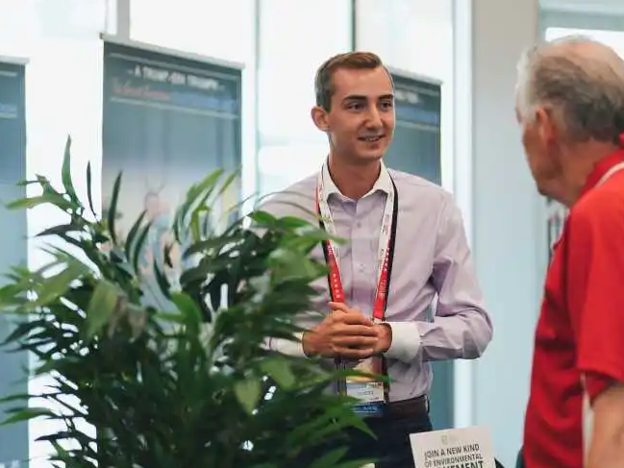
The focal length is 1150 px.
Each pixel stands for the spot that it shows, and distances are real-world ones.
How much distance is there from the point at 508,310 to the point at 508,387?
352 millimetres

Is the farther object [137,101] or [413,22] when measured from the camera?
[413,22]

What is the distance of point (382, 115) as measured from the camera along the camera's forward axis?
287 cm

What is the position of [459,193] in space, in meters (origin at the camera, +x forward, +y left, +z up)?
(5.30, -0.68, 0.19)

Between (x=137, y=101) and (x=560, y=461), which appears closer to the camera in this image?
(x=560, y=461)

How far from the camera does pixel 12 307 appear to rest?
6.94 ft

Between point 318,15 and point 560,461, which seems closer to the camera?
point 560,461

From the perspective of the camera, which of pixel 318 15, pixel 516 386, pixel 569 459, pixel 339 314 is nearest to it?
pixel 569 459

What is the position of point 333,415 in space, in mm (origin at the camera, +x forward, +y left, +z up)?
(1776, -33, -281)

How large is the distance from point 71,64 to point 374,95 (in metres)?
2.64

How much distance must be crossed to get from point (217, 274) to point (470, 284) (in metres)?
1.25

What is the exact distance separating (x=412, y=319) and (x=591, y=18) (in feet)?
10.4

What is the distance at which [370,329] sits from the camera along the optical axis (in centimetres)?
261

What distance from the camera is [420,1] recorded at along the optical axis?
5688mm

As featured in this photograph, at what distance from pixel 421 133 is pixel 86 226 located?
3266mm

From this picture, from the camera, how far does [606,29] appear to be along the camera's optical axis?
564 centimetres

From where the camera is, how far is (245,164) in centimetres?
659

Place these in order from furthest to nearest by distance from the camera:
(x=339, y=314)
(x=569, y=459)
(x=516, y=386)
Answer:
(x=516, y=386) → (x=339, y=314) → (x=569, y=459)

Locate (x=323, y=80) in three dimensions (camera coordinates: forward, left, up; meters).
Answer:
(2.95, -0.03, 0.39)

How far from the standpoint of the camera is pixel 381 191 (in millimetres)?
2933

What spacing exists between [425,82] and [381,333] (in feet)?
8.32

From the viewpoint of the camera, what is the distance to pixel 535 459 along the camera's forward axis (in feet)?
5.72

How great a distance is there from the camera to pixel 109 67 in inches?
151
